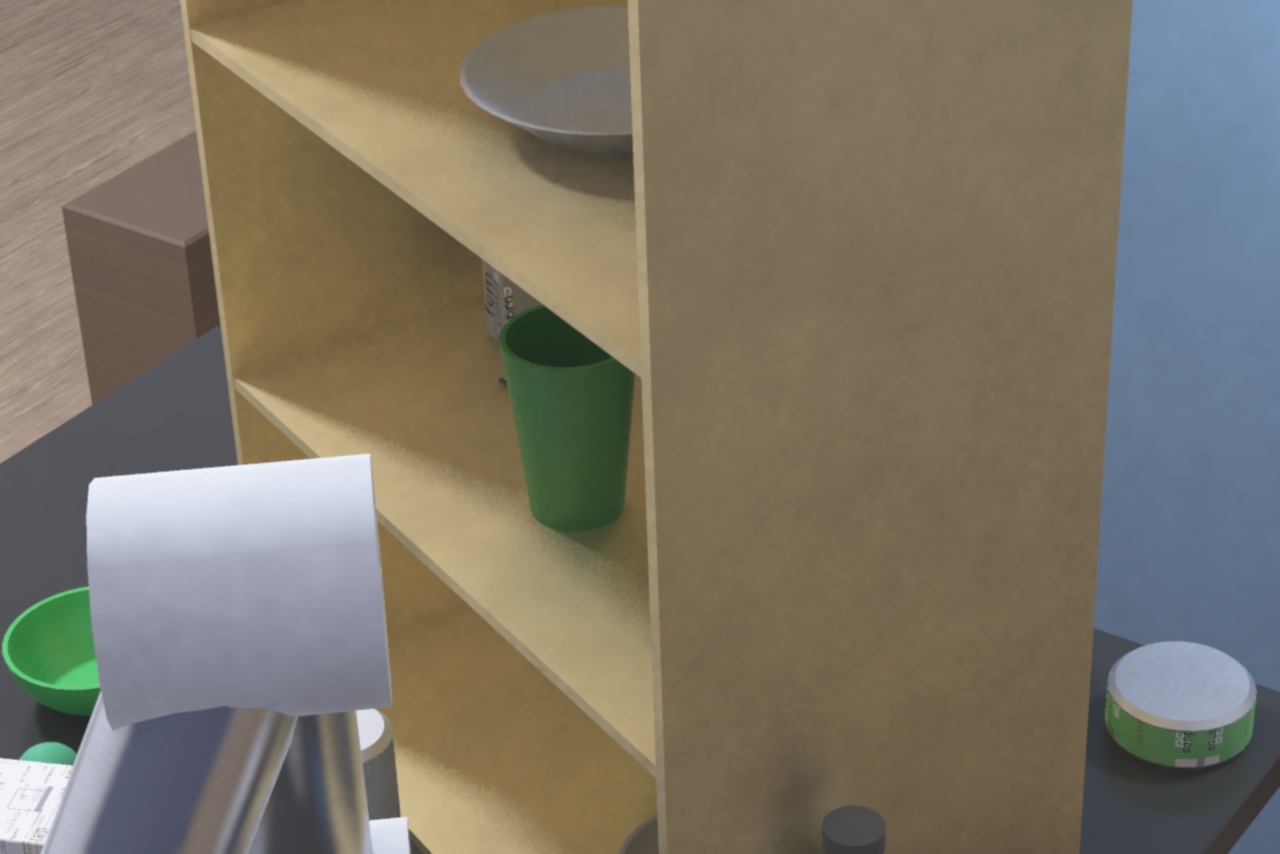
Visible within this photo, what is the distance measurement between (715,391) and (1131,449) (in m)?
0.843

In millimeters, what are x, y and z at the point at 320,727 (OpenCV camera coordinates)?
(-138, 130, 1245)

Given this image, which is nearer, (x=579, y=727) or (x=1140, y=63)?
(x=579, y=727)

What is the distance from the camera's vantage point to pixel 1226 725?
1639 mm

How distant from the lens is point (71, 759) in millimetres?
1641

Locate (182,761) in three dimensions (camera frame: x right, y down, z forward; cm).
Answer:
(-19.0, 13.9, 119.5)

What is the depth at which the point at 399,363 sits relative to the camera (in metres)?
1.638

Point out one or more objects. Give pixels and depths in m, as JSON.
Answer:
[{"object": "can", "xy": [1180, 705], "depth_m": 1.648}]

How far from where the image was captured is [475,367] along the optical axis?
1.631 meters

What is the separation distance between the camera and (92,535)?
46.21 inches

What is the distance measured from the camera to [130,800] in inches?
47.26

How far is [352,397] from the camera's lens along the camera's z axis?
5.273 ft

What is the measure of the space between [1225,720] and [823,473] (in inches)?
18.03

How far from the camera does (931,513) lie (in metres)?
1.338

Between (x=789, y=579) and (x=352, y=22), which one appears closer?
(x=789, y=579)

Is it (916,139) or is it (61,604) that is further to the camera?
(61,604)

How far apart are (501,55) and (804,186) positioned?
0.279 m

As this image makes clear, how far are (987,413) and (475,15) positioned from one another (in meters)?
0.377
